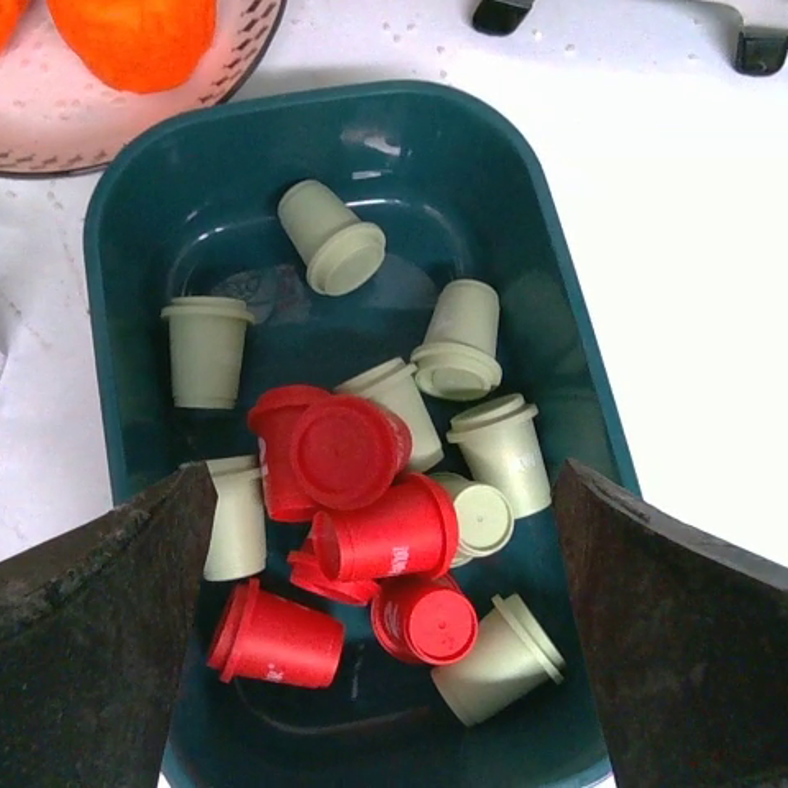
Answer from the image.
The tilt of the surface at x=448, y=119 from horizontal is 79°.
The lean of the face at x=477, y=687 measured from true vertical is 70°.
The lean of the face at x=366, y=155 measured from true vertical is 7°.
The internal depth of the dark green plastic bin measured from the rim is 0.062 m.
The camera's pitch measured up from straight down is 14°.
